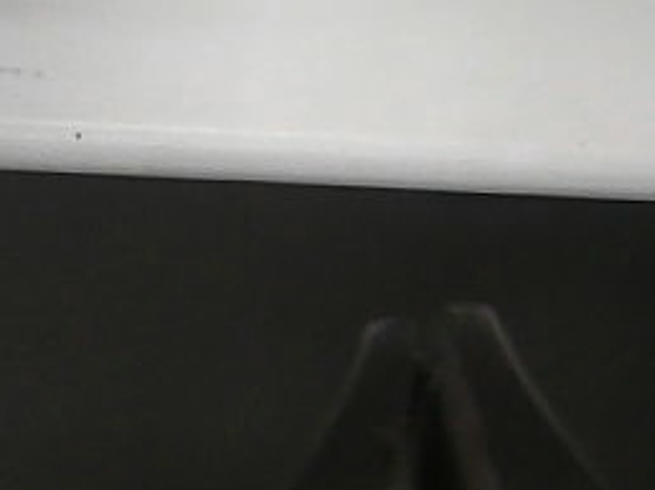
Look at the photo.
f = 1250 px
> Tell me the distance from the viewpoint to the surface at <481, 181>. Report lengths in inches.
14.4
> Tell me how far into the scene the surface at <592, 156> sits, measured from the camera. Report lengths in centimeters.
36.2
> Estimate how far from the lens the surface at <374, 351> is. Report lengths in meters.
0.106
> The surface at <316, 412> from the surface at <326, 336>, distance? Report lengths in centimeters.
6.4
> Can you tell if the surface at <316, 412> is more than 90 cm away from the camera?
yep
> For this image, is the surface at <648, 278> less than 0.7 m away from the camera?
nope
